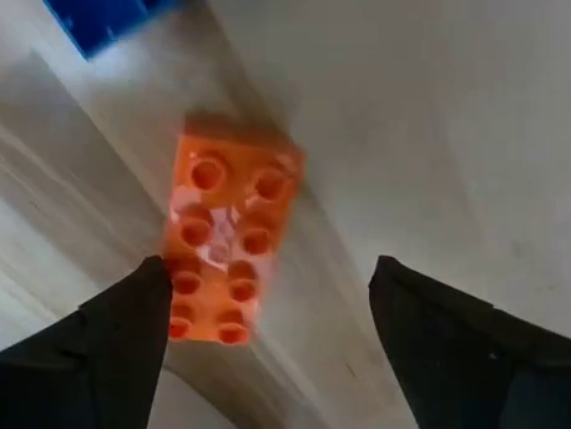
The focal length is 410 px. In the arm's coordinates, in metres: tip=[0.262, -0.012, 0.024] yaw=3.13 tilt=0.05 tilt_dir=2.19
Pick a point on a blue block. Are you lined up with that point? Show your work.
Blue block: at (110, 9)
Spot straight below the gripper: (268, 273)
Offset right in the image ≈ -0.034 m
Offset up in the image ≈ 0.066 m
Image right, in the arm's axes = (cos(yaw), sin(yaw)) = (cos(3.13), sin(3.13)) = (-1.000, 0.012)
Image up, in the arm's axes = (-sin(yaw), cos(yaw)) = (-0.012, -1.000)
Move = offset right × image right + offset up × image up = -0.034 × (-1.000, 0.012) + 0.066 × (-0.012, -1.000) = (0.033, -0.066) m
Target = tip + move = (0.262, -0.012) + (0.033, -0.066) = (0.295, -0.078) m
Distance to move = √(0.033² + (-0.066)²) = 0.074 m
Lined up (within 0.02 m)? 0.074 ≥ 0.02, so no
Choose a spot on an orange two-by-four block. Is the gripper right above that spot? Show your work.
Orange two-by-four block: at (222, 235)
Spot straight below the gripper: (268, 273)
Offset right in the image ≈ -0.012 m
Offset up in the image ≈ 0.012 m
Image right, in the arm's axes = (cos(yaw), sin(yaw)) = (cos(3.13), sin(3.13)) = (-1.000, 0.012)
Image up, in the arm's axes = (-sin(yaw), cos(yaw)) = (-0.012, -1.000)
Move = offset right × image right + offset up × image up = -0.012 × (-1.000, 0.012) + 0.012 × (-0.012, -1.000) = (0.012, -0.012) m
Target = tip + move = (0.262, -0.012) + (0.012, -0.012) = (0.274, -0.024) m
Distance to move = √(0.012² + (-0.012)²) = 0.017 m
Lined up (within 0.02 m)? 0.017 < 0.02, so yes
